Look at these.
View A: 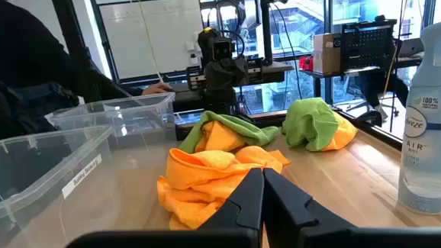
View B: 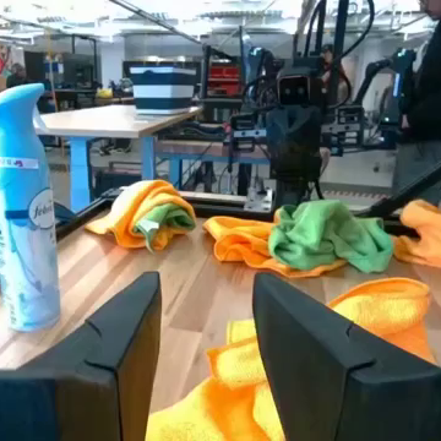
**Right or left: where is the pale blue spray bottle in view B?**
left

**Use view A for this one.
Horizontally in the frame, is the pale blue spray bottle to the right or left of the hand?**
right

